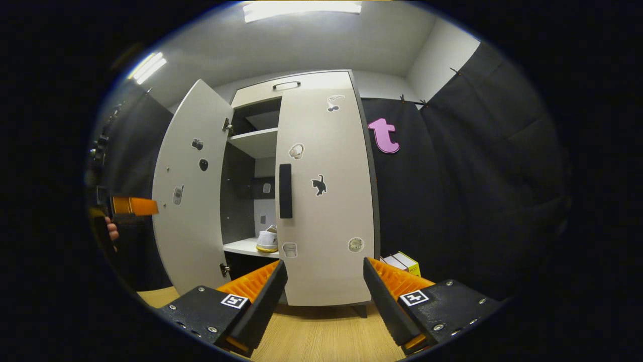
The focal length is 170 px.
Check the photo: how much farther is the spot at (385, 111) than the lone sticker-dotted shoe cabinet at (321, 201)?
Approximately 56.0 centimetres
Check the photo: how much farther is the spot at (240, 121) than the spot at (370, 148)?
Approximately 17.5 centimetres
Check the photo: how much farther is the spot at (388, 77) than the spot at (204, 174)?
Approximately 131.8 centimetres
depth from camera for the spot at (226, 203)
Approximately 52.8 centimetres
